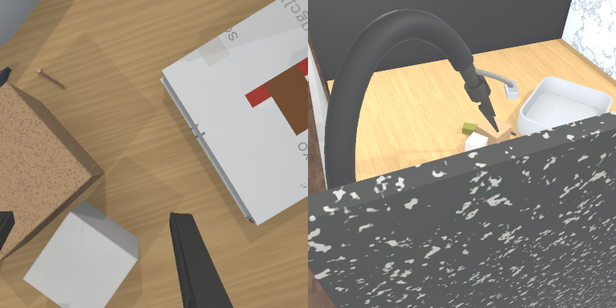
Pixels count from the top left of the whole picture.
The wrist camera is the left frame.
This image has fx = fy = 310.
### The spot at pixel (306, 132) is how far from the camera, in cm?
Depth: 24.1 cm.

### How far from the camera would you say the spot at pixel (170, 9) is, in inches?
It's roughly 10.5 in from the lens.

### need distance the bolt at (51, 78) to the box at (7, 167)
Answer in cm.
About 9.9 cm.

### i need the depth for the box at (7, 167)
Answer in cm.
19.1 cm or so.

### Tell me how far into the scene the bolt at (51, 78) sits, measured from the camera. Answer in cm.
Approximately 25.7 cm.

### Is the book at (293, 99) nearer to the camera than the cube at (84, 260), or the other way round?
The cube, it seems.

